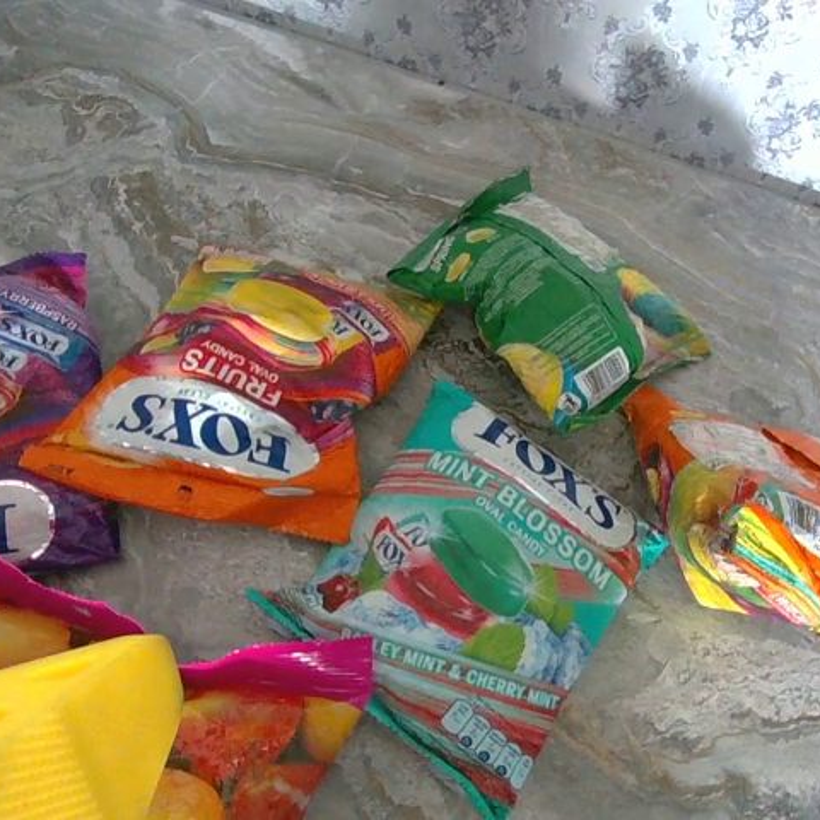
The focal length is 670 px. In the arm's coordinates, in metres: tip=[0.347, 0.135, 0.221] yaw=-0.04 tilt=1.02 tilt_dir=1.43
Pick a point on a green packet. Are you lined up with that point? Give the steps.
Green packet: pixel (550, 308)
Spot straight below the gripper: (432, 773)
Error right in the image ≈ 0.047 m
Error up in the image ≈ 0.197 m
Image right, in the arm's axes = (cos(yaw), sin(yaw)) = (cos(-0.04), sin(-0.04)) = (0.999, -0.040)
Image up, in the arm's axes = (-sin(yaw), cos(yaw)) = (0.040, 0.999)
Move = error right × image right + error up × image up = 0.047 × (0.999, -0.040) + 0.197 × (0.040, 0.999) = (0.055, 0.195) m
Target = tip + move = (0.347, 0.135) + (0.055, 0.195) = (0.402, 0.330) m
Length of the move = √(0.055² + 0.195²) = 0.203 m
Lined up (within 0.02 m)? 0.203 ≥ 0.02, so no
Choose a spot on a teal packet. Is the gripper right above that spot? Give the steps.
Teal packet: pixel (474, 583)
Spot straight below the gripper: (432, 773)
Error right in the image ≈ 0.012 m
Error up in the image ≈ 0.064 m
Image right, in the arm's axes = (cos(yaw), sin(yaw)) = (cos(-0.04), sin(-0.04)) = (0.999, -0.040)
Image up, in the arm's axes = (-sin(yaw), cos(yaw)) = (0.040, 0.999)
Move = error right × image right + error up × image up = 0.012 × (0.999, -0.040) + 0.064 × (0.040, 0.999) = (0.015, 0.063) m
Target = tip + move = (0.347, 0.135) + (0.015, 0.063) = (0.362, 0.198) m
Length of the move = √(0.015² + 0.063²) = 0.065 m
Lined up (within 0.02 m)? 0.065 ≥ 0.02, so no
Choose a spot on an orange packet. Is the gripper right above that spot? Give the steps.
Orange packet: pixel (234, 402)
Spot straight below the gripper: (432, 773)
Error right in the image ≈ -0.092 m
Error up in the image ≈ 0.138 m
Image right, in the arm's axes = (cos(yaw), sin(yaw)) = (cos(-0.04), sin(-0.04)) = (0.999, -0.040)
Image up, in the arm's axes = (-sin(yaw), cos(yaw)) = (0.040, 0.999)
Move = error right × image right + error up × image up = -0.092 × (0.999, -0.040) + 0.138 × (0.040, 0.999) = (-0.086, 0.142) m
Target = tip + move = (0.347, 0.135) + (-0.086, 0.142) = (0.261, 0.277) m
Length of the move = √((-0.086)² + 0.142²) = 0.166 m
Lined up (within 0.02 m)? 0.166 ≥ 0.02, so no
